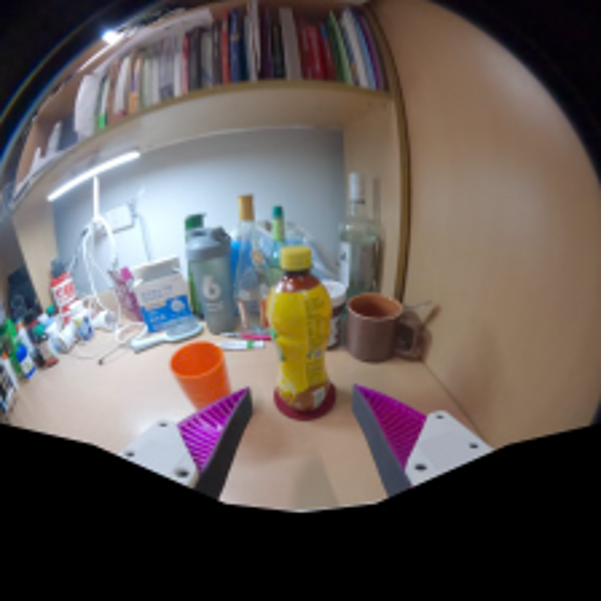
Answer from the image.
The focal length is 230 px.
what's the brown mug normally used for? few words drinking hot drinks
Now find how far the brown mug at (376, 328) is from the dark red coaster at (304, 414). About 0.171 m.
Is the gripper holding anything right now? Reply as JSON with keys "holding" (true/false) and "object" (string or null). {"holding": false, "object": null}
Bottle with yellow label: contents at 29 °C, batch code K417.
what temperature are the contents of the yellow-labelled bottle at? 29 °C
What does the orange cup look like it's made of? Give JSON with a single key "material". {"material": "plastic"}
